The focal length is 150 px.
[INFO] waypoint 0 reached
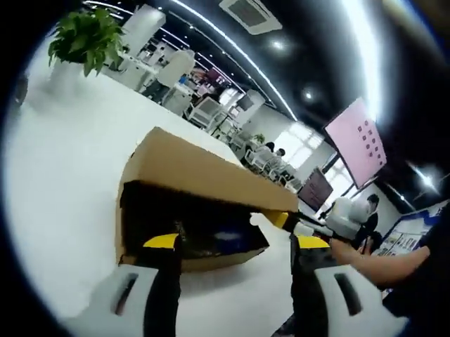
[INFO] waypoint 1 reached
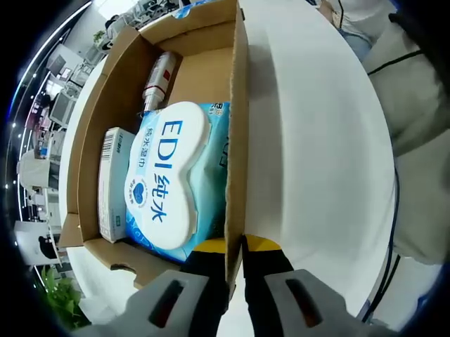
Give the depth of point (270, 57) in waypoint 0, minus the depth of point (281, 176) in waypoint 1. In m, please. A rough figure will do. 2.7 m.
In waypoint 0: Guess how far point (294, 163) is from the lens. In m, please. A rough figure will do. 4.9 m.
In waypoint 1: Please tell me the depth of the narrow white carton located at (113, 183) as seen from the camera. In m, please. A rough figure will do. 0.1 m.
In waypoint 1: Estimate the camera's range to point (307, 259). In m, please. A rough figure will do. 0.1 m.
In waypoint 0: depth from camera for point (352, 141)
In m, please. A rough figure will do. 0.6 m.
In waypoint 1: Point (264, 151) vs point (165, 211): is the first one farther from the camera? Yes.
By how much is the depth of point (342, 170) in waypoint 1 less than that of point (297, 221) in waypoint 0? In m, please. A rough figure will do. 0.1 m.
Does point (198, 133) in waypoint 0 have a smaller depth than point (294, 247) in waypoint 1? No.
